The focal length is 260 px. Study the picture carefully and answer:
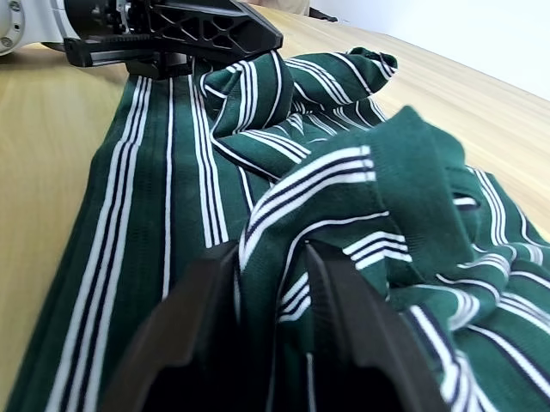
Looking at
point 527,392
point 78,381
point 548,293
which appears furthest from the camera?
point 548,293

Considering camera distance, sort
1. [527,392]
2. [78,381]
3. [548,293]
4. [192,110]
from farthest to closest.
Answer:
[192,110], [548,293], [527,392], [78,381]

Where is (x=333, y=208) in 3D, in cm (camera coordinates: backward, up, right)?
(-9.5, 0.5, 2.1)

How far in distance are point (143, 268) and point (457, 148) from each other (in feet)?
0.576

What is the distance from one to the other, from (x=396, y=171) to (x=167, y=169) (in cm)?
10.4

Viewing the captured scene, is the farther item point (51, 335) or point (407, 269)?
point (407, 269)

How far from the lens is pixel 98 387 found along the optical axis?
0.221ft

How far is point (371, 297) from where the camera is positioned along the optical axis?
6.7 centimetres

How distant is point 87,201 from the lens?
10.7 centimetres

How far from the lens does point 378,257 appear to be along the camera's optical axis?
0.098m

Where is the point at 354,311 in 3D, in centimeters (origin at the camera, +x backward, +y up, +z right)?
(-6.3, -2.2, 1.9)

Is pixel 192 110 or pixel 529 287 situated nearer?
pixel 529 287

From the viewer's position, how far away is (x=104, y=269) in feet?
0.293

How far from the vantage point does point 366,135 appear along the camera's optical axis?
96 mm

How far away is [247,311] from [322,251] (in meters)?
0.032

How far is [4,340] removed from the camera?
6.9 cm

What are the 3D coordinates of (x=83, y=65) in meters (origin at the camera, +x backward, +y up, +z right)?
(-0.133, 0.080, -0.098)

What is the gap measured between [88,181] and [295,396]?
11.9 centimetres

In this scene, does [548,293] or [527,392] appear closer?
[527,392]

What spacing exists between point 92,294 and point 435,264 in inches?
4.86

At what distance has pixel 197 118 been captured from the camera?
0.543 feet

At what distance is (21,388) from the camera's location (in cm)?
6.3

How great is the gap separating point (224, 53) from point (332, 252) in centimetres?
13.7
